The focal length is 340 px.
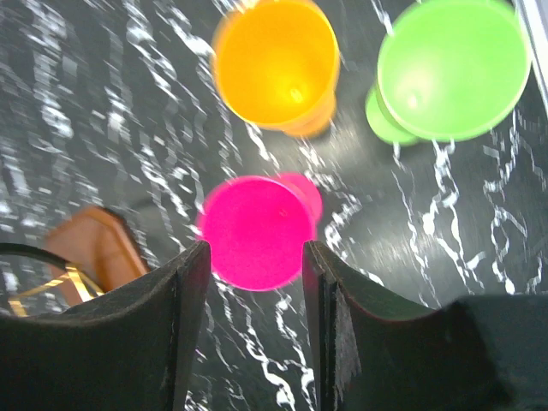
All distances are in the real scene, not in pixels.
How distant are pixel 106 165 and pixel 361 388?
0.448m

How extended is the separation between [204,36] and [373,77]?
0.656ft

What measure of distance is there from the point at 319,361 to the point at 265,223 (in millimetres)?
144

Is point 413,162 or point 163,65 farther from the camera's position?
point 163,65

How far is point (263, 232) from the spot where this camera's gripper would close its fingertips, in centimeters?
9.8

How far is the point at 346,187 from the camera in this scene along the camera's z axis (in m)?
0.384

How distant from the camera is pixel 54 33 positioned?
425mm

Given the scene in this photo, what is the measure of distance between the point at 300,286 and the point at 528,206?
0.859 ft

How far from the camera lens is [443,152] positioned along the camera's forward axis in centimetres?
36.0

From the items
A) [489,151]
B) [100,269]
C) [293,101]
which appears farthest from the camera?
[100,269]

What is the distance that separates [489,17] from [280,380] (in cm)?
42.8

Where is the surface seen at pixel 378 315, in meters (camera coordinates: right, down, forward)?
(0.020, 0.020, 0.064)

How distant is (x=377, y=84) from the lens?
211 mm

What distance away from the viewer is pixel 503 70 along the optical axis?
7.79 inches

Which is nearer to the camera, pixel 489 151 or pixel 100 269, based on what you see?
pixel 489 151

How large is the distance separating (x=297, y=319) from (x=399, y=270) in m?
0.137

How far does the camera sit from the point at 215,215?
0.245 m

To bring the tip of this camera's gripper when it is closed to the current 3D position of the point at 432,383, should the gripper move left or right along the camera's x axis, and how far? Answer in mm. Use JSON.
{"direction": "right", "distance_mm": 29}

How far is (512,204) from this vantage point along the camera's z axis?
35.4 cm

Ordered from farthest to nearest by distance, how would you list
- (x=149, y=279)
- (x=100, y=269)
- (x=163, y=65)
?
(x=100, y=269), (x=163, y=65), (x=149, y=279)

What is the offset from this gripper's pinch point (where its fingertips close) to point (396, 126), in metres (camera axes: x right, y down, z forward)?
(0.087, -0.070, 0.069)

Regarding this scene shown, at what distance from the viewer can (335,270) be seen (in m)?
0.105

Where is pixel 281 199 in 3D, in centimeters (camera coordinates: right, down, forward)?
(0.5, -0.7, 23.7)

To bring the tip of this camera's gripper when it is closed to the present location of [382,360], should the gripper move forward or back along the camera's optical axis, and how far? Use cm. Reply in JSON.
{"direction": "back", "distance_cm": 9.4}

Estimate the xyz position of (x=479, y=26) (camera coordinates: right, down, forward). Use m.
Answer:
(0.122, -0.108, 0.197)

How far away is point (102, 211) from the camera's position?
43.8cm

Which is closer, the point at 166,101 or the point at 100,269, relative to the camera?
the point at 166,101
